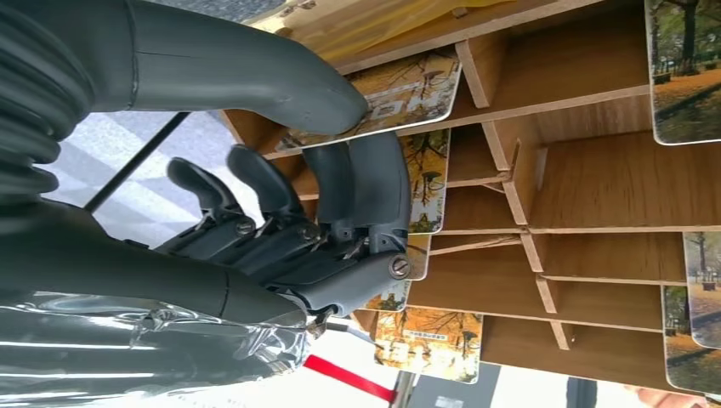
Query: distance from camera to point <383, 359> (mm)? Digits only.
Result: 162
